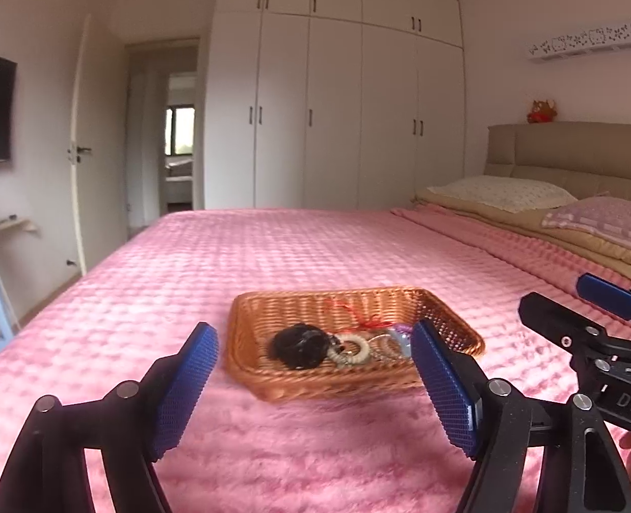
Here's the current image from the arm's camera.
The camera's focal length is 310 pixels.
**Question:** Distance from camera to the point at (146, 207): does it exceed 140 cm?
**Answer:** yes

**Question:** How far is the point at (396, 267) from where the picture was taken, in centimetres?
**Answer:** 75.1 cm

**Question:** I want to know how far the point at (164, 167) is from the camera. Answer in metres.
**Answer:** 3.781 m

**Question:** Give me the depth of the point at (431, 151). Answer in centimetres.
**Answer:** 233.5 cm

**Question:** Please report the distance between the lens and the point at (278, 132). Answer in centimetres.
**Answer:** 207.0 cm

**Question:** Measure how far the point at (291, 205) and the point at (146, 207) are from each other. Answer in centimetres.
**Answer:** 241.6 cm

